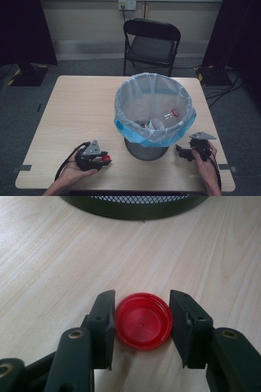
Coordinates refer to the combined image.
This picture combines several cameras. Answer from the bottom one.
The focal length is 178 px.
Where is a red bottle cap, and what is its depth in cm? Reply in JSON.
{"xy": [142, 320], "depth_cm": 9.2}
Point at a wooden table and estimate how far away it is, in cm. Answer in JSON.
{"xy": [14, 257], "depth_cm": 13.4}
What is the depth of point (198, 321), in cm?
7.0
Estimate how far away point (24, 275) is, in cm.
12.7
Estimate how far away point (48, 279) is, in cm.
12.6
